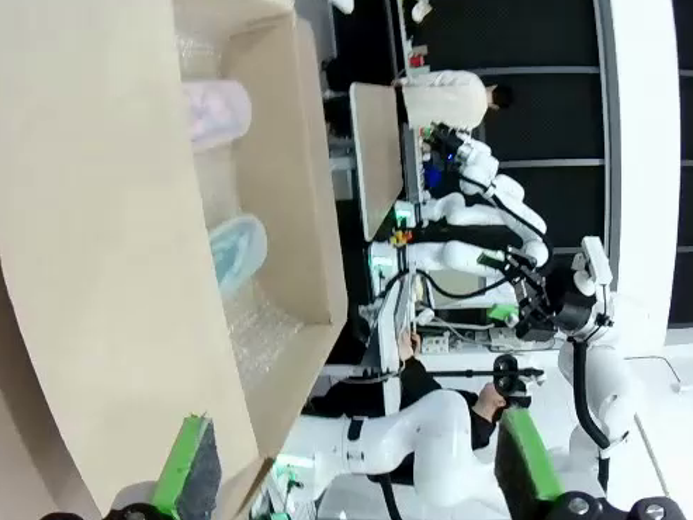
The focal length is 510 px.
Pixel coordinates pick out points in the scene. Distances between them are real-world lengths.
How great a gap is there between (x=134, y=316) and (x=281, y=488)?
784 millimetres

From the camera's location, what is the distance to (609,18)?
12.414 ft

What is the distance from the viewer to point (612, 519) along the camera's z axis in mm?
91

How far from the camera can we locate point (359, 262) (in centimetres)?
207.5

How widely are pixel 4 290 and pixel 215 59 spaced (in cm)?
35.2

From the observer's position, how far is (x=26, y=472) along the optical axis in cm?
24.8

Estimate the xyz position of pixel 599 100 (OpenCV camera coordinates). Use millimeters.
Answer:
(2386, -1535, 4289)

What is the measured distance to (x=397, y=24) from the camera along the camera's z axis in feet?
14.421

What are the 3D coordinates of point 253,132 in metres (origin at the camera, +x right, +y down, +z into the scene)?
(-0.101, -0.140, 0.542)

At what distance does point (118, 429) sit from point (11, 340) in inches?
3.31

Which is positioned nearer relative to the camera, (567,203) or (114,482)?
(114,482)

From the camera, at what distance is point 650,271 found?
4.421m

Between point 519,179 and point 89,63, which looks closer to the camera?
point 89,63

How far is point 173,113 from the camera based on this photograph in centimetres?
28.0

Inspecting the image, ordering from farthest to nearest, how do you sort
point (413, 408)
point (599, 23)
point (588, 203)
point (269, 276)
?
1. point (588, 203)
2. point (599, 23)
3. point (413, 408)
4. point (269, 276)

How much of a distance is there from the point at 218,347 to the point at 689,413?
4.644 m

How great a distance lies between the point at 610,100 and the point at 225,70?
4.582 m

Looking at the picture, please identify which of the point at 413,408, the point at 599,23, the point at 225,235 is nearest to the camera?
the point at 225,235

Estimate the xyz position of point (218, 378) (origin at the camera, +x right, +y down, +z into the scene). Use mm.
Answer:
(-84, 77, 322)

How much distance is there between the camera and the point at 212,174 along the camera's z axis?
0.506m

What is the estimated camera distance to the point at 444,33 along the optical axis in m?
4.436

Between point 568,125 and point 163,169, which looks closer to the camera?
point 163,169

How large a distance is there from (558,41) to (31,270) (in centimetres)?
496.1
